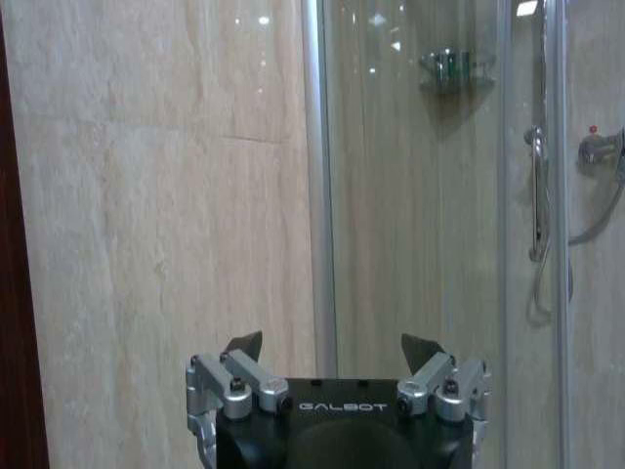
If I'm looking through this camera, how far away is pixel (289, 170) (millimetres)? Digits only. 700
Give the depth of pixel (23, 213) relative to the camera. Use millimetres. Digits only. 377
Looking at this photo, would you say pixel (284, 21) is nearer to the camera than pixel (16, 355)? Answer yes or no. No.
Camera-to-pixel (442, 248) range (millimetres)? Digits only. 628
